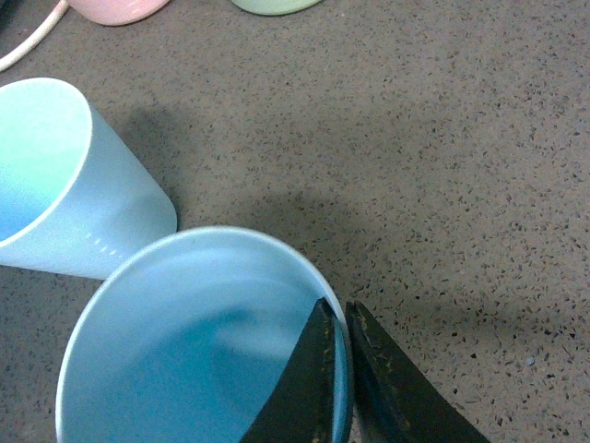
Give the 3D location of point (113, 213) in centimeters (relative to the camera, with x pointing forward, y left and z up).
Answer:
(15.1, 7.5, 0.5)

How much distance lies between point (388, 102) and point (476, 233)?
0.291ft

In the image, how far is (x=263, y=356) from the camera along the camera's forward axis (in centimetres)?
15.0

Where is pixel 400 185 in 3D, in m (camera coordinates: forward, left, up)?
(0.190, -0.054, 0.021)

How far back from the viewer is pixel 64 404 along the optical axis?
9.0cm

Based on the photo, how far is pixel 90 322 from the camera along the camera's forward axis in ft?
0.323

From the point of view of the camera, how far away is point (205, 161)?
22.1 centimetres

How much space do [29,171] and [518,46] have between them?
26.7 cm

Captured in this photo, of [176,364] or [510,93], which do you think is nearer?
[176,364]

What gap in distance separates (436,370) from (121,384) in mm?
122

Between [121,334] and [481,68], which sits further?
[481,68]

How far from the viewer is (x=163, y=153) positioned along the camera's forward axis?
0.230 metres

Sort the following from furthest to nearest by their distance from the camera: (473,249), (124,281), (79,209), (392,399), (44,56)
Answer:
(44,56) → (473,249) → (79,209) → (124,281) → (392,399)

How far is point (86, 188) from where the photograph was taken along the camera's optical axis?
13.3 cm

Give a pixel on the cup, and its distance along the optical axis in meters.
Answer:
(184, 341), 0.137 meters

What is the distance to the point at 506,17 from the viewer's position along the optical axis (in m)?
0.215

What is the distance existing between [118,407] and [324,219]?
0.123 m

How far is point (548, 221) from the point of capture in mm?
168
